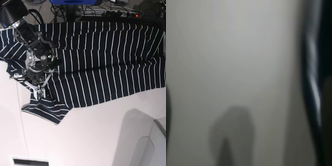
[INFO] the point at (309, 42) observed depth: 20 cm
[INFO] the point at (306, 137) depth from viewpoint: 19 cm
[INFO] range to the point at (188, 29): 21 cm
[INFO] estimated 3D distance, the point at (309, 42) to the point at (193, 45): 8 cm
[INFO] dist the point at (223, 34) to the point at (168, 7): 4 cm
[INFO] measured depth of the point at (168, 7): 21 cm
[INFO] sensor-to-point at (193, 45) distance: 21 cm
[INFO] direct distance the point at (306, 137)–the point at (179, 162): 9 cm
